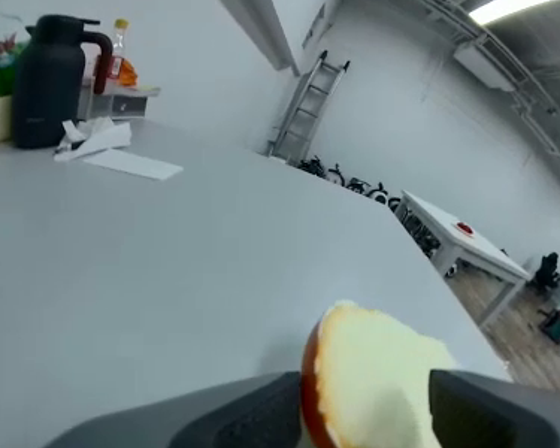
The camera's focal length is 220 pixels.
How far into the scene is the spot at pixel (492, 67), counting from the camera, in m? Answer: 1.873 meters
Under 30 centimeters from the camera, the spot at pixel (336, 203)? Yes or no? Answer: no
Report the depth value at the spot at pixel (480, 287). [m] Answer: 2.118 meters
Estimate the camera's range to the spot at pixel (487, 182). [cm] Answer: 280.2 centimeters
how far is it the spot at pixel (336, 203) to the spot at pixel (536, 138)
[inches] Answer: 194.7 inches
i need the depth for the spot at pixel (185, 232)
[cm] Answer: 25.1 centimeters
